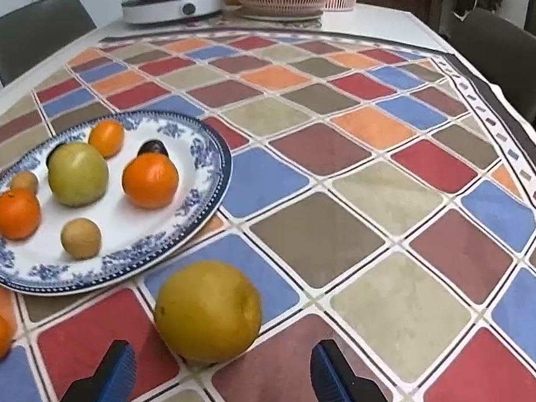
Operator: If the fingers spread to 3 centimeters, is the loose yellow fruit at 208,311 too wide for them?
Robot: Yep
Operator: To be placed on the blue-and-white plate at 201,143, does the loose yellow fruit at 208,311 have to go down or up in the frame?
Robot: up
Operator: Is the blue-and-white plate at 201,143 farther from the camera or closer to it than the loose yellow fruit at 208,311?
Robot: farther
